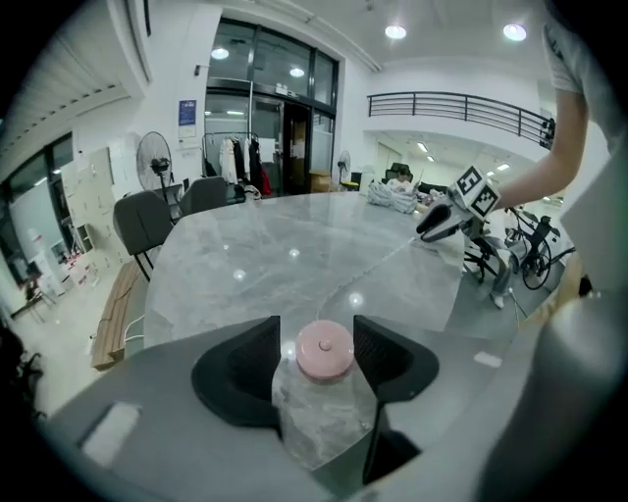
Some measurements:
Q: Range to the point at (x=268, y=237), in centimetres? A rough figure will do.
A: 30 centimetres
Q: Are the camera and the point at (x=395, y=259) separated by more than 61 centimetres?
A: nope
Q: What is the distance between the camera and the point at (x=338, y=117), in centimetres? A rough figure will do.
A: 349 centimetres
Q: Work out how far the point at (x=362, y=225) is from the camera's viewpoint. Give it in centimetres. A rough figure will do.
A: 39 centimetres
